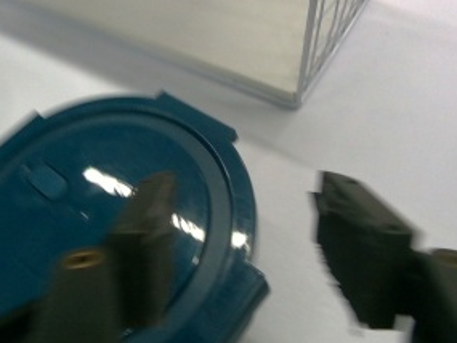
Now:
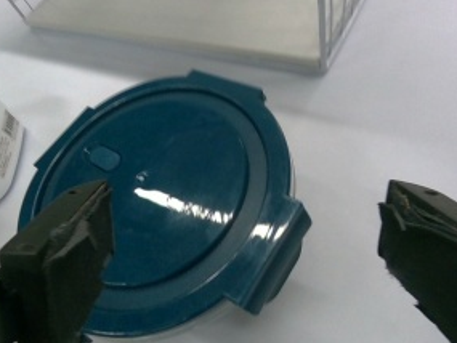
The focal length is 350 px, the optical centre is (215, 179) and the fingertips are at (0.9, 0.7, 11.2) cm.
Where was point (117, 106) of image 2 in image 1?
[72, 119]
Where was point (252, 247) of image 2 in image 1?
[205, 319]
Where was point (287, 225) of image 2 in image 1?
[245, 297]
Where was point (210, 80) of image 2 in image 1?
[180, 108]
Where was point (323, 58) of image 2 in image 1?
[298, 92]
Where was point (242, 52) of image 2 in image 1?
[216, 69]
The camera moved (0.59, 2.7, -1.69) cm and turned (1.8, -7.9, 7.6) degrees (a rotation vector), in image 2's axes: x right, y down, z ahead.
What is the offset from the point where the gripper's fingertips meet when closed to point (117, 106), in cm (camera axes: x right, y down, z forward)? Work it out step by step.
Same point in image 1: (72, 119)
Lens distortion: small
Without the rotation = (72, 119) rotated by (-1.8, 7.9, -7.6) degrees = (120, 148)
Disparity in y = 148 - 106 = 42 px
Pixels from centre = 148 - 179 = -31 px
Depth = (focal length · move down - pixels from centre · move ahead) / disparity = (350 · 2.7 - (-31) · (-1.69)) / 42 = (945 - 52.39) / 42 = 892.61 / 42 = 21.3 cm
Right of the camera = (x - centre x) · depth / focal length = (117 - 215) · 21.3 / 350 = -6.0 cm
Down from the camera = (y - centre y) · depth / focal length = (106 - 179) · 21.3 / 350 = -4.4 cm
Offset = (right, down, depth) - fingertips = (-6.0, -4.4, 21.3) - (0.9, 0.7, 11.2) = (-6.9, -5.1, 10.1) cm
Would closing now pinch that exact spot? no
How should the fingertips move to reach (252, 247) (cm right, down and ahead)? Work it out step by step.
Same point in image 1: (205, 319)
Lens distortion: small
Without the rotation = (205, 319) rotated by (-1.8, 7.9, -7.6) degrees = (273, 330)
Disparity in y = 330 - 247 = 83 px
Pixels from centre = 330 - 179 = 151 px
Depth = (focal length · move down - pixels from centre · move ahead) / disparity = (350 · 2.7 - 151 · (-1.69)) / 83 = (945 - (-255.19)) / 83 = 1200.19 / 83 = 14.5 cm
Right of the camera = (x - centre x) · depth / focal length = (252 - 215) · 14.5 / 350 = 1.5 cm
Down from the camera = (y - centre y) · depth / focal length = (247 - 179) · 14.5 / 350 = 2.8 cm
Offset = (right, down, depth) - fingertips = (1.5, 2.8, 14.5) - (0.9, 0.7, 11.2) = (0.6, 2.1, 3.3) cm
Would closing now pinch that exact spot? no
